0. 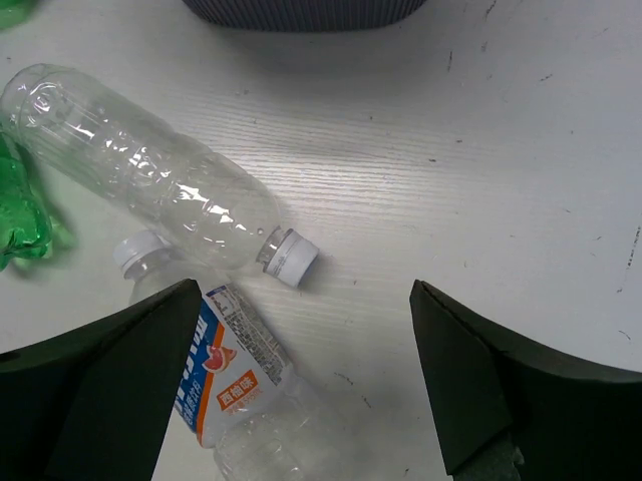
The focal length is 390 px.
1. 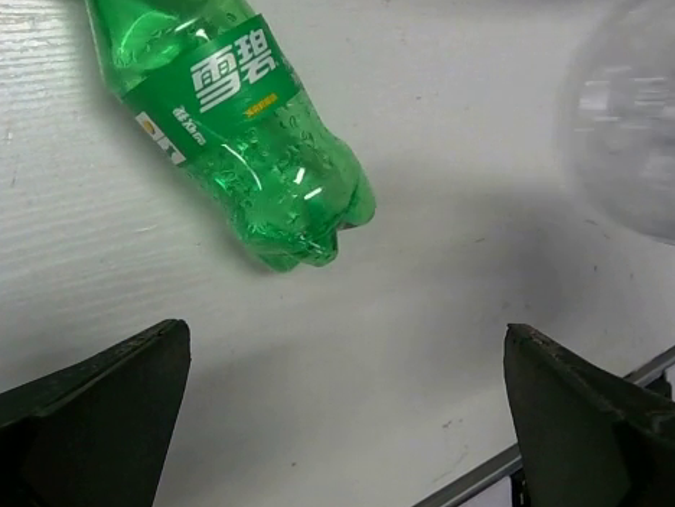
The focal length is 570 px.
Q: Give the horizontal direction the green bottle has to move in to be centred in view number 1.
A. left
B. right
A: B. right
